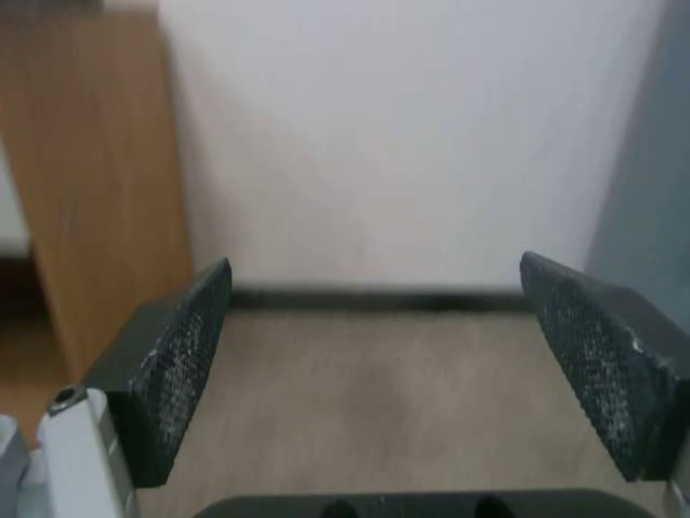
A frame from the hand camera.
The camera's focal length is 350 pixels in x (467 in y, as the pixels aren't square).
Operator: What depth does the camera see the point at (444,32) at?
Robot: 577 millimetres
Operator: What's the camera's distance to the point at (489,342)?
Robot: 730 millimetres
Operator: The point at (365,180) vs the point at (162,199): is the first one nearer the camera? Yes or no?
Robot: no
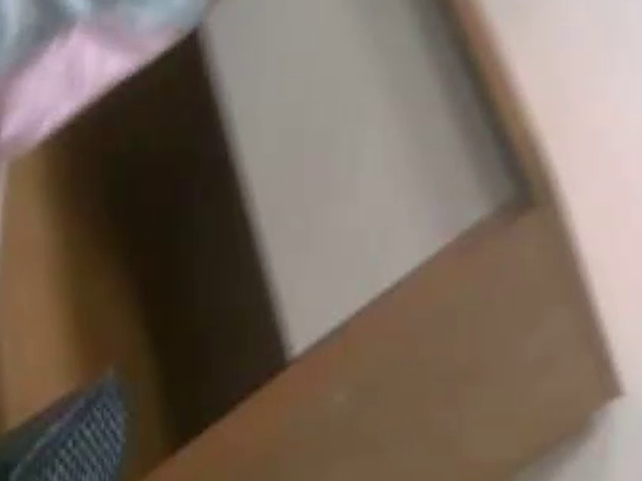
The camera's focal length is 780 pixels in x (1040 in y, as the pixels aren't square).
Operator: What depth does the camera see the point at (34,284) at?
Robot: 674 millimetres
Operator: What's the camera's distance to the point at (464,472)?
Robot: 633 millimetres
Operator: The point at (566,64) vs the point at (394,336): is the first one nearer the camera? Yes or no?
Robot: no
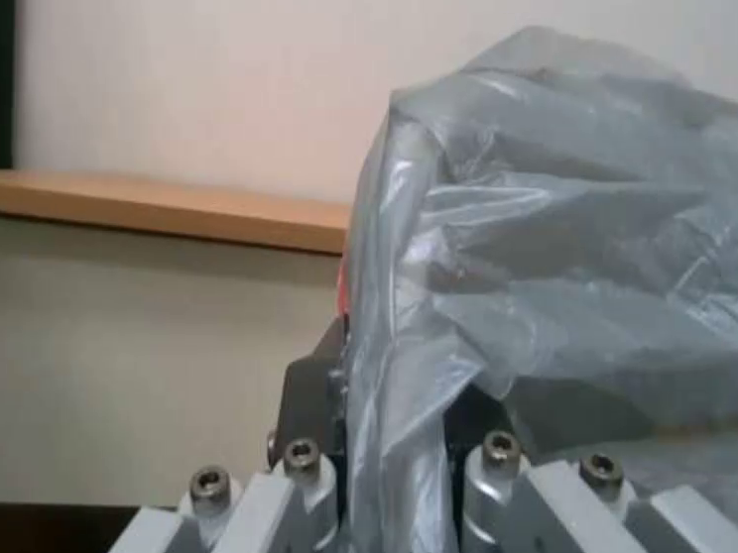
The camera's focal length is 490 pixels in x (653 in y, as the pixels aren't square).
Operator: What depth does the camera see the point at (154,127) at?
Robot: 596 millimetres
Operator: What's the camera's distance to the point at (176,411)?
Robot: 332 millimetres
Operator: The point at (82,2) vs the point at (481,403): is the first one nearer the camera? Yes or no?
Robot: no
